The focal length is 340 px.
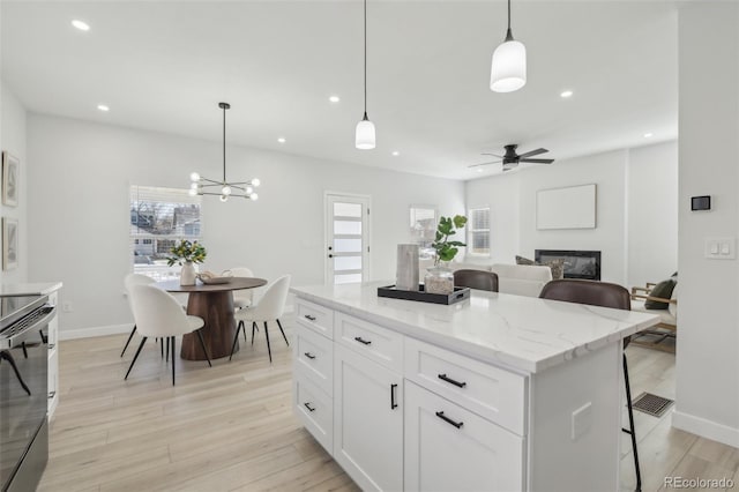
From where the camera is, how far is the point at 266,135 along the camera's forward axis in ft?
15.3

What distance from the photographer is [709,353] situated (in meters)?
1.98

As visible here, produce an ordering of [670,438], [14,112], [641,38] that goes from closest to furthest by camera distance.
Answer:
1. [670,438]
2. [641,38]
3. [14,112]

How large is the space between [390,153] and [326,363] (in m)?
4.46

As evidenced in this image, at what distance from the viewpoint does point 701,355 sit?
6.61 feet

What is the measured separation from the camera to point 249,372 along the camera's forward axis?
3035mm

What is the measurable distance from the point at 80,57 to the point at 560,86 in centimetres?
410

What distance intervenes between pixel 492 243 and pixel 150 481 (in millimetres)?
7120

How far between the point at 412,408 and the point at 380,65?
8.56 feet

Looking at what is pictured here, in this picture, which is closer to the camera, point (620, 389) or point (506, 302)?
point (620, 389)

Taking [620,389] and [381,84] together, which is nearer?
[620,389]

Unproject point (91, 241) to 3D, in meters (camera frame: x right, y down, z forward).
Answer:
(-3.33, -0.05, 4.11)

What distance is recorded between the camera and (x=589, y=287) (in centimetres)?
173

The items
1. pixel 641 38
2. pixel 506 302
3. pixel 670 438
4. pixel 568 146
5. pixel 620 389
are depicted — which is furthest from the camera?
pixel 568 146

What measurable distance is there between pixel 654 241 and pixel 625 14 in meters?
4.38

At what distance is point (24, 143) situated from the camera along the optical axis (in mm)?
3729

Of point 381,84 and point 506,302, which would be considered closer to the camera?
point 506,302

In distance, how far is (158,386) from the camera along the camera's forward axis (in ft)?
9.03

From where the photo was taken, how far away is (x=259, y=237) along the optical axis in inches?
207

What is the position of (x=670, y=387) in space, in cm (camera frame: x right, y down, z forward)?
(236, 111, 269)

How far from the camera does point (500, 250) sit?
24.4 ft

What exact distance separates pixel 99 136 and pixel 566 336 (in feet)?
17.1

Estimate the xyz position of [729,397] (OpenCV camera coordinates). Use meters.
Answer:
(2.02, 0.85, 1.93)
